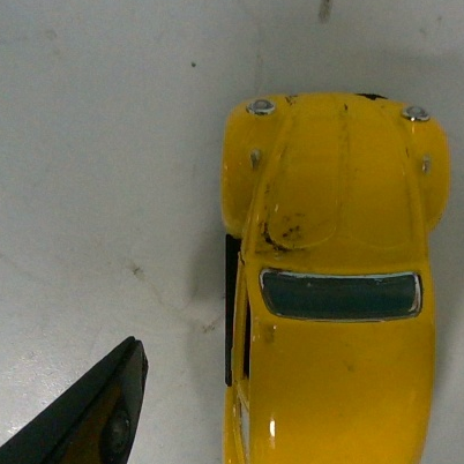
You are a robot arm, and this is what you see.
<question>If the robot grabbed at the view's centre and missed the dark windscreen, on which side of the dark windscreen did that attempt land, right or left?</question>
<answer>Left</answer>
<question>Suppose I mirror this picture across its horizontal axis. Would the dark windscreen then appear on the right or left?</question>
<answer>Right</answer>
